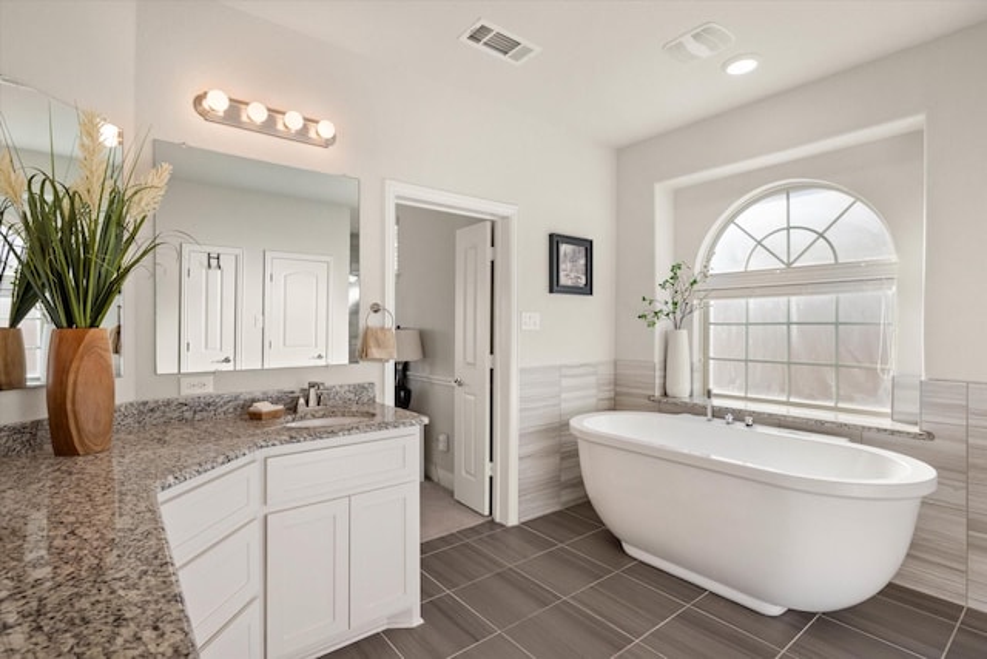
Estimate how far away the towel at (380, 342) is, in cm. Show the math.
Endpoints: (359, 344), (396, 344)
Real size ≈ 18.7 cm
Size in pixels = 396 - 359 = 37 px
Focal length ≈ 490 px
Distance from the camera = focal length * real size / size in pixels = 490 * 18.7 / 37 = 247.6 cm
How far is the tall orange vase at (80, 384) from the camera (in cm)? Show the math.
Endpoints: (80, 327), (80, 455)
Real size ≈ 38.5 cm
Size in pixels = 455 - 327 = 128 px
Distance from the camera = focal length * real size / size in pixels = 490 * 38.5 / 128 = 147.4 cm
